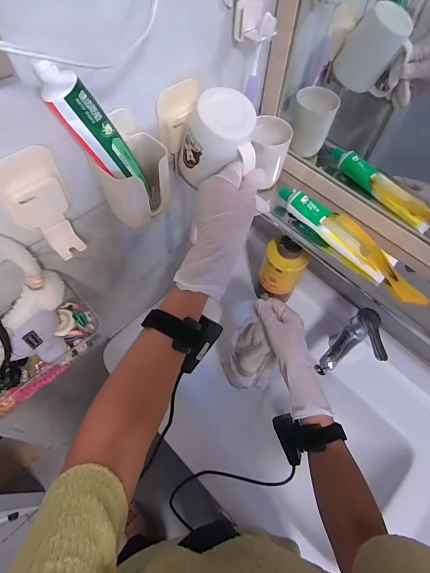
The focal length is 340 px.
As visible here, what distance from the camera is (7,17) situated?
0.27 metres

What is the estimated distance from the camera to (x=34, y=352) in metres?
0.45

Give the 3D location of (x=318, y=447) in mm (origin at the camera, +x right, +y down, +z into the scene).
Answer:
(144, 225, 471)

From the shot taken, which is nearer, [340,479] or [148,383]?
[148,383]

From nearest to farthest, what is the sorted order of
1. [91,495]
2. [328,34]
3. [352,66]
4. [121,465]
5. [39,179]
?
[91,495]
[121,465]
[39,179]
[328,34]
[352,66]

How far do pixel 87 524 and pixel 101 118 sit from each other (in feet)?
1.15

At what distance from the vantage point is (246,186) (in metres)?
0.40

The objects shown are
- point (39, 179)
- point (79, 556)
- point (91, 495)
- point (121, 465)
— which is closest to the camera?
point (79, 556)

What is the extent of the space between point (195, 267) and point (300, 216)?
254 millimetres

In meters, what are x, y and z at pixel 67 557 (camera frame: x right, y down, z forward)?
(-0.096, 0.176, 0.220)

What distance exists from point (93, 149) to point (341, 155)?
44.0cm

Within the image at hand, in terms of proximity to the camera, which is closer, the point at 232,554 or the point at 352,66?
the point at 232,554

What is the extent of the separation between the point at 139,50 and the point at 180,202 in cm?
24.6

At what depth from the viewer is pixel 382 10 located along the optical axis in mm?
506

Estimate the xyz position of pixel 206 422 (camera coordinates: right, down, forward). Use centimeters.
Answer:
(-1.8, 27.8, 69.4)

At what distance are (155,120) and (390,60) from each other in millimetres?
408

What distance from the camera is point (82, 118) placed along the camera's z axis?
0.32 m

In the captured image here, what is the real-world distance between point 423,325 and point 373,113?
80.4 cm

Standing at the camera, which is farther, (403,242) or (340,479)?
(403,242)

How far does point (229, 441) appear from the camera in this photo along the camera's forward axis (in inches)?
26.98

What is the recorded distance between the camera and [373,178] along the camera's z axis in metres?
0.58

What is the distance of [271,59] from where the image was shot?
19.96 inches

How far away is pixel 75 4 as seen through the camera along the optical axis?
0.29 meters
